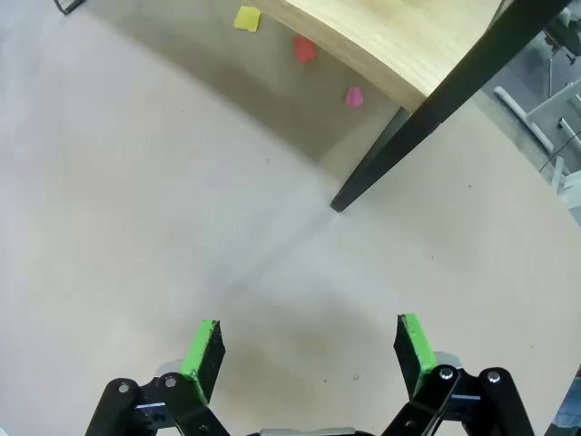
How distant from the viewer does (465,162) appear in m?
0.268

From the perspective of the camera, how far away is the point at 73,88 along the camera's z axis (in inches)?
11.16

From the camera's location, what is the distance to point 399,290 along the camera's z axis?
250 millimetres

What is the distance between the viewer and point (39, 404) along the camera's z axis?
0.760 feet

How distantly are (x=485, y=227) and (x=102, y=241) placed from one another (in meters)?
0.336

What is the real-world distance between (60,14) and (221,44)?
264 mm

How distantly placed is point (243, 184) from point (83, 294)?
17.0cm

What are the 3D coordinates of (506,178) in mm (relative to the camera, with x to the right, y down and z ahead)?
(217, -47, 266)

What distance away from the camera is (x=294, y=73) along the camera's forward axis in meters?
0.284

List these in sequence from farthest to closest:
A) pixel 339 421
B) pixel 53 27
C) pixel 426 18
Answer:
pixel 53 27, pixel 339 421, pixel 426 18

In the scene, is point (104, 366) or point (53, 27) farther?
point (53, 27)

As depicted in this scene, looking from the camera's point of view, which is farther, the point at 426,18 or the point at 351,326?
the point at 351,326

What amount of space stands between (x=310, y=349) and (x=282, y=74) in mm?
238

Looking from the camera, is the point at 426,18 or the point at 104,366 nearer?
the point at 426,18

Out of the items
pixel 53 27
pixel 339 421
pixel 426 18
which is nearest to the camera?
pixel 426 18

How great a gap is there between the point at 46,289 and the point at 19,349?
0.079 meters

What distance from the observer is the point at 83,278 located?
0.252 m

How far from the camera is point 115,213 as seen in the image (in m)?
0.261

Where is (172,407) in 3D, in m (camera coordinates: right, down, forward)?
(-0.030, 0.050, 0.080)

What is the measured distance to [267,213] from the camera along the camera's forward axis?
10.25 inches

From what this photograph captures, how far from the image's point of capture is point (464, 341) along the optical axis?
0.792 ft

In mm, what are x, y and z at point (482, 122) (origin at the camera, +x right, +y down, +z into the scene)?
(201, -105, 277)

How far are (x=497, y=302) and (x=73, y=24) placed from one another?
0.558 m
